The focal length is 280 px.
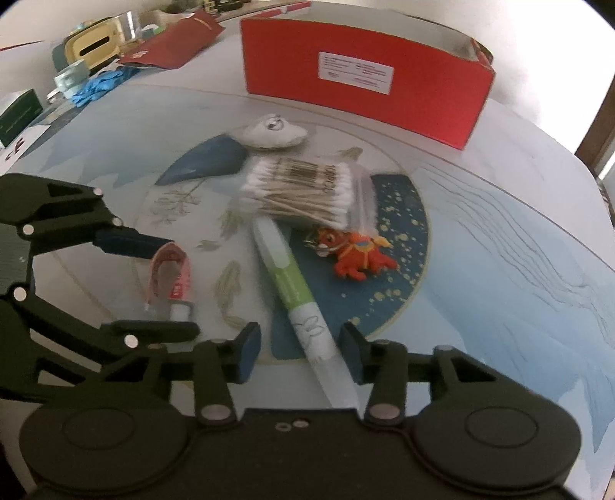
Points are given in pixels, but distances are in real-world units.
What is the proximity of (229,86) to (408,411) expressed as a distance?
1.387ft

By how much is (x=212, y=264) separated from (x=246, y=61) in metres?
0.260

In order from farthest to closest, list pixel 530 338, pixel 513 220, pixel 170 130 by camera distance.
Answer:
1. pixel 170 130
2. pixel 513 220
3. pixel 530 338

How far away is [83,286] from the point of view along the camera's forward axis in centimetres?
18.0

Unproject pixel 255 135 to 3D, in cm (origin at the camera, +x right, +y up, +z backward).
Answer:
(-4.2, 11.5, -23.8)

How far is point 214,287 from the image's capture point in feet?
0.603

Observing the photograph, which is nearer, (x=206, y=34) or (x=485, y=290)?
(x=485, y=290)

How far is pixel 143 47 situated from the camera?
40.8cm

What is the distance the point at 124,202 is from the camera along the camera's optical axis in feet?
0.741

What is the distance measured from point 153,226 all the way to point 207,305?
89 millimetres

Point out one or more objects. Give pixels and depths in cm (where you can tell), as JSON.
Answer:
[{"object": "open red box", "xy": [365, 73], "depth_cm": 24.4}, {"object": "cotton swab pack", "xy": [303, 192], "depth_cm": 18.1}, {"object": "orange toy", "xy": [357, 253], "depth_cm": 18.1}, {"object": "red envelope", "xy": [173, 50], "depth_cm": 40.9}, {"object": "long white-and-green pen-shaped tube", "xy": [288, 277], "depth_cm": 16.7}, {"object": "green box", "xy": [19, 115]}]

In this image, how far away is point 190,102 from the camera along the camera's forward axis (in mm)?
320

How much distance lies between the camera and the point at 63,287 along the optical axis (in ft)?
0.588

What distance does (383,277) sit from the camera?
18.9 centimetres

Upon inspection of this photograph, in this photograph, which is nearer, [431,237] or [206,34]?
[431,237]

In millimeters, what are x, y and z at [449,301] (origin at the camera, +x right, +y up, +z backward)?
(103, -27, -179)

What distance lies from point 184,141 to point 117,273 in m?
0.163

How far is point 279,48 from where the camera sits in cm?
25.2
